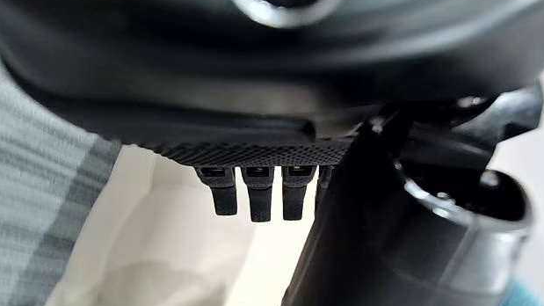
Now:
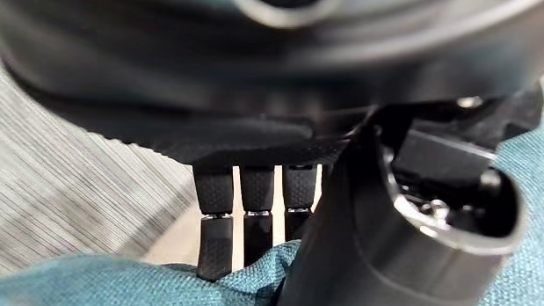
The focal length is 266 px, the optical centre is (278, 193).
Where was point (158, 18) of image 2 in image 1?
on the gripper
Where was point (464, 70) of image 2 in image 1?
on the gripper
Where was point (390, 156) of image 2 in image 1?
moved
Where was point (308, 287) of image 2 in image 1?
on the gripper
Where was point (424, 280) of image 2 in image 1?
on the gripper
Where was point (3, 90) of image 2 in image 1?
out of view
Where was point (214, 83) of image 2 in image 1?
on the gripper
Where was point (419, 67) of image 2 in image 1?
on the gripper
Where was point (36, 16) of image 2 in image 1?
on the gripper
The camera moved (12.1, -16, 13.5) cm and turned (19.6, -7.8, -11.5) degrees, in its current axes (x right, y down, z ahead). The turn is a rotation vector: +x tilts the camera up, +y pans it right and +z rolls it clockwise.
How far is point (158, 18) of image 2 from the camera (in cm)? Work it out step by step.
Same point in image 1: it moves with the camera, so can't triangulate
Depth by eye ≈ 4.4 cm
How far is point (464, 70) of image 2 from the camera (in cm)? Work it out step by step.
Same point in image 1: it moves with the camera, so can't triangulate
Depth by eye ≈ 4.8 cm
